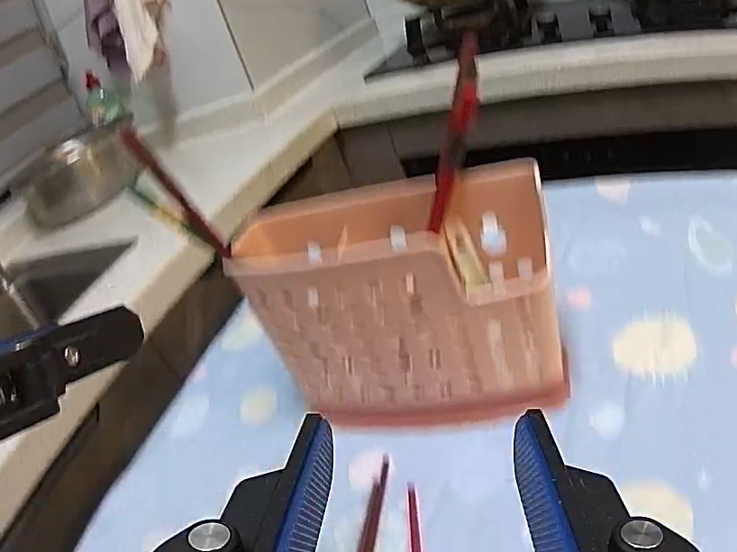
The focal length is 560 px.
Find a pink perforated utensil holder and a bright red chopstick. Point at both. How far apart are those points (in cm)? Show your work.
Pink perforated utensil holder: at (366, 310), depth ≈ 31.1 cm
Bright red chopstick: at (416, 550), depth ≈ 29.5 cm
Gap across the image ≈ 14.0 cm
Depth gap = 31.1 - 29.5 = 1.6 cm
Straight-line distance = sqrt(gap across the image^2 + depth gap^2) = sqrt(14.0^2 + 1.6^2) = 14.1 cm
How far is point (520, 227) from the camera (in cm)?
32.7
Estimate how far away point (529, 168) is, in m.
0.305
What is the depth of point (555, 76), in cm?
74.8
